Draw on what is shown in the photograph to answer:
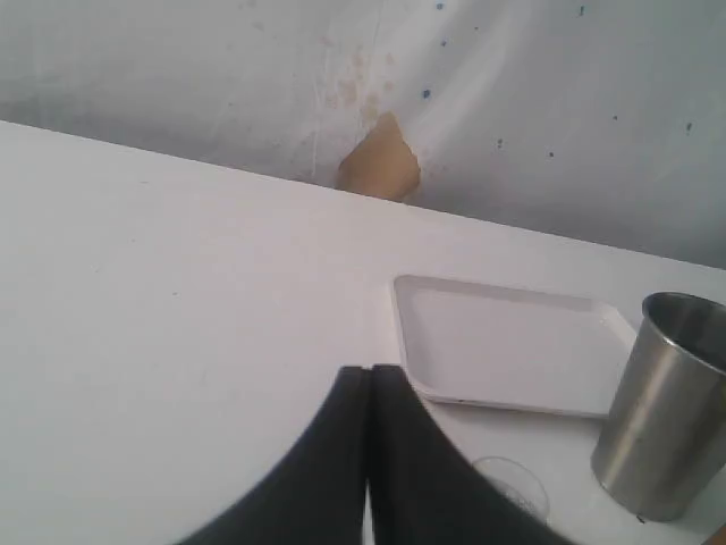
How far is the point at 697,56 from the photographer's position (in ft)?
2.204

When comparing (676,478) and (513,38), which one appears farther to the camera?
(513,38)

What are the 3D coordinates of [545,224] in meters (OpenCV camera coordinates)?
(0.263, -0.033, 0.804)

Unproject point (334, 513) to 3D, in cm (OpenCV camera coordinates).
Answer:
(-0.3, 3.1, 6.5)

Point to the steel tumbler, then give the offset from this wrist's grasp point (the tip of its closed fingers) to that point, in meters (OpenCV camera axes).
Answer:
[664,426], offset (0.172, 0.071, 0.204)

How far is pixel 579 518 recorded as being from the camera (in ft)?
1.111

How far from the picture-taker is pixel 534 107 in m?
0.724

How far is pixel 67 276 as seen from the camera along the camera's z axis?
1.573 feet

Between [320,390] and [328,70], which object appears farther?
[328,70]

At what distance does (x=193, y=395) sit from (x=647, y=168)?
0.646 m

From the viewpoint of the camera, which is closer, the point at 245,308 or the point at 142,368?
the point at 142,368

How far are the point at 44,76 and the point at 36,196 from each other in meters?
0.287

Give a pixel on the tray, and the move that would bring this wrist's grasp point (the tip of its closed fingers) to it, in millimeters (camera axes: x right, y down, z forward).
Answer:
[511,341], offset (133, 53, 386)

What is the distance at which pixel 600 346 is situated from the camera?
0.523m

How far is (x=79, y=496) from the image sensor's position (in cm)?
30.3

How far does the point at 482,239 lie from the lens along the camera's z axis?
0.710 metres

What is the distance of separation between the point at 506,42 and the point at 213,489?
1.961ft

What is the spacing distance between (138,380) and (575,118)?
60.4 cm

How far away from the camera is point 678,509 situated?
34.8 cm
